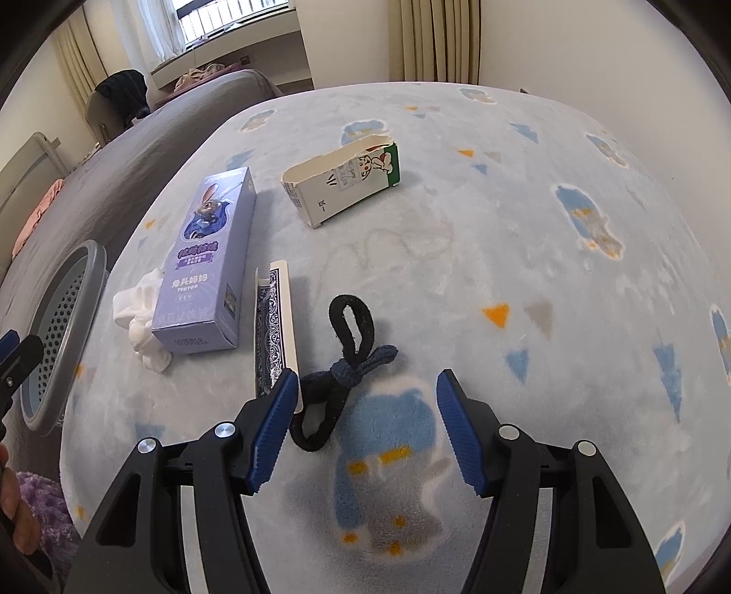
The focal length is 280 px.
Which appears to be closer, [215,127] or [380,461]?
[380,461]

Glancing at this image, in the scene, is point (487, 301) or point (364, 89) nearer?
point (487, 301)

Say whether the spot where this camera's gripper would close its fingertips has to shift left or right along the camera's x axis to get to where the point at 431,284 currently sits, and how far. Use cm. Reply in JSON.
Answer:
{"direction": "right", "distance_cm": 3.5}

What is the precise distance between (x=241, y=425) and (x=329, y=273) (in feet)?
0.358

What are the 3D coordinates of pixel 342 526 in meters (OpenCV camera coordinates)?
(-0.011, 0.097, 0.100)

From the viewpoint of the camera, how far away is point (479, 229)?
0.572 feet

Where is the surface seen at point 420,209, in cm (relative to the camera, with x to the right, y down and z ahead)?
(3.7, -7.3, 18.9)

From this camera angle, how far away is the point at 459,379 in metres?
0.129

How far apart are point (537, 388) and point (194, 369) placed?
19.3cm

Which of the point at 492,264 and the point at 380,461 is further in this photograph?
the point at 492,264

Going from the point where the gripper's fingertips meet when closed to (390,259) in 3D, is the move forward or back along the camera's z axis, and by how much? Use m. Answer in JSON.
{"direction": "forward", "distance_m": 0.040}

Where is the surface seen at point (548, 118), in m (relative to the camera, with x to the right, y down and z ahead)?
(0.272, -0.291, 0.280)

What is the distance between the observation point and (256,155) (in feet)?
0.875

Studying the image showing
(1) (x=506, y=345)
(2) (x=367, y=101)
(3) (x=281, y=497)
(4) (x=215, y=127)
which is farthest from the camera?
(4) (x=215, y=127)

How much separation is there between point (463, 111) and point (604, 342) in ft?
1.050

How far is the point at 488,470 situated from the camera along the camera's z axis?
0.063 meters

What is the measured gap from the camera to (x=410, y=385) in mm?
130

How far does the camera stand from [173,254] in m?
0.146

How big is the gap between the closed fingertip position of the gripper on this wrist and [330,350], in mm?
30

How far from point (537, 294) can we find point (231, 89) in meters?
1.002

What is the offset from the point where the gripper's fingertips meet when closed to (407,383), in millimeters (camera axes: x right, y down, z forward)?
(18, -2, 2)

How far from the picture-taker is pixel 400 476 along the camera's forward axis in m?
0.110

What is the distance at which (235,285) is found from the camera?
0.156 metres

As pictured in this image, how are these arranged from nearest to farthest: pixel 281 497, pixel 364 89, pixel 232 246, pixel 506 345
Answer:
pixel 281 497 < pixel 506 345 < pixel 232 246 < pixel 364 89

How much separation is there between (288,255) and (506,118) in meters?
0.335

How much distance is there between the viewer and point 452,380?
107mm

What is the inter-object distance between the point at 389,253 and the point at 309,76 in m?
2.538
